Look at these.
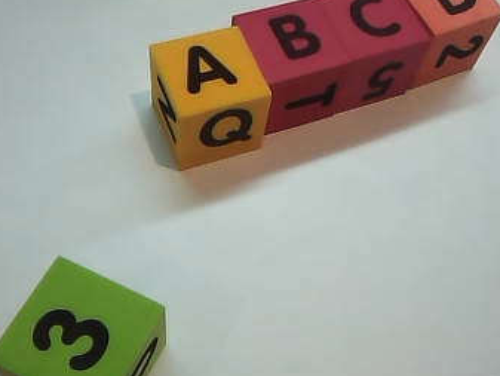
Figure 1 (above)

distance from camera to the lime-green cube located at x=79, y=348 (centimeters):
27.1
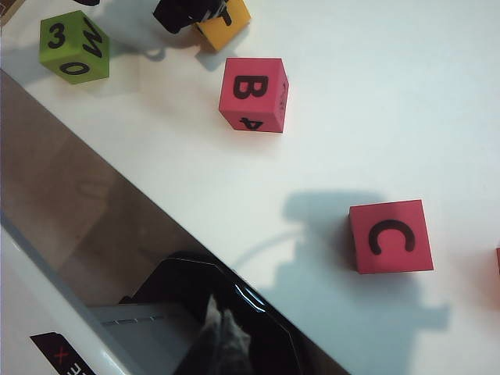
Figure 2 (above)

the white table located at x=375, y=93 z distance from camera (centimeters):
33.5
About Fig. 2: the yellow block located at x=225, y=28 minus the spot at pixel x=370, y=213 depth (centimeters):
9.5
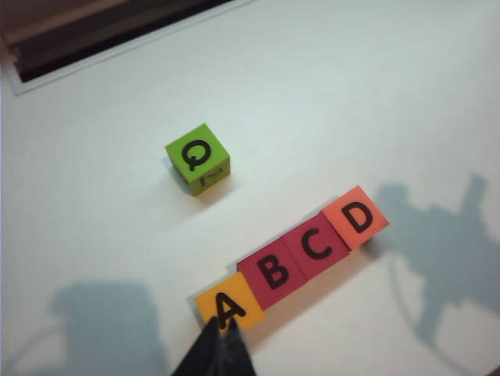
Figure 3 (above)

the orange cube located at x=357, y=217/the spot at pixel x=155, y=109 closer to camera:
orange cube located at x=357, y=217
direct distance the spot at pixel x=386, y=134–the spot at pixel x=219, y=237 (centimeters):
24.8
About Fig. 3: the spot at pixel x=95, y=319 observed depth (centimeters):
36.6
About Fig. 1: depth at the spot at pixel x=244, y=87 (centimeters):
34.4
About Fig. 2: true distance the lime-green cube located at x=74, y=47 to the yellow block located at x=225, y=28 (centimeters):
15.6
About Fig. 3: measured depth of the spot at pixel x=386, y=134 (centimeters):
45.4
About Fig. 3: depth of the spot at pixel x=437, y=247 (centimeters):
40.7
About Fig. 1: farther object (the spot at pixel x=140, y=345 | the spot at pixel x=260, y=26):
spot at pixel x=260, y=26
